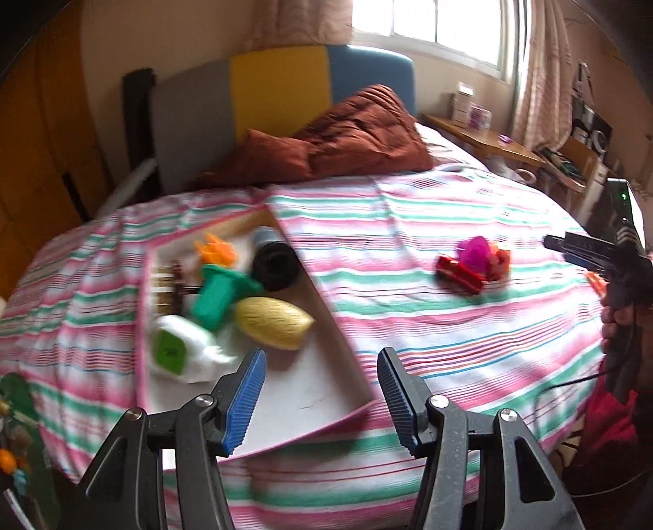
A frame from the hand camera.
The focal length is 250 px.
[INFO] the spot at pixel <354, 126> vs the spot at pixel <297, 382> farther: The spot at pixel <354, 126>
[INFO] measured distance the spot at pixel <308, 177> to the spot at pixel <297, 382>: 0.37 m
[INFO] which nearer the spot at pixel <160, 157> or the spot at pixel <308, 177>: The spot at pixel <308, 177>
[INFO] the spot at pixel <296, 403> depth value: 0.19 m
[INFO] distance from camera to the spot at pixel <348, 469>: 0.15 m
